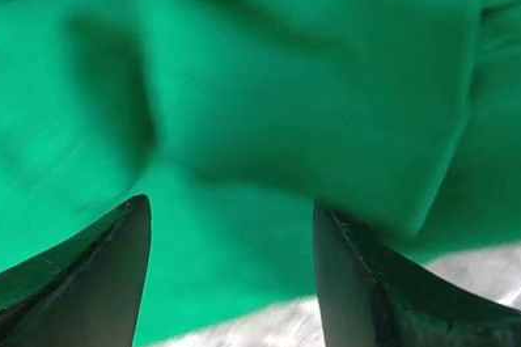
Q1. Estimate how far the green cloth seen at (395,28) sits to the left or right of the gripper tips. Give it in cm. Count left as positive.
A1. -3.9

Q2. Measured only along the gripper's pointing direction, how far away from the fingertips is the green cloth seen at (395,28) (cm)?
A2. 1.5

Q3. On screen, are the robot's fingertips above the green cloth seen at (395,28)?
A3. no

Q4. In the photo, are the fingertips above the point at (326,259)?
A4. yes

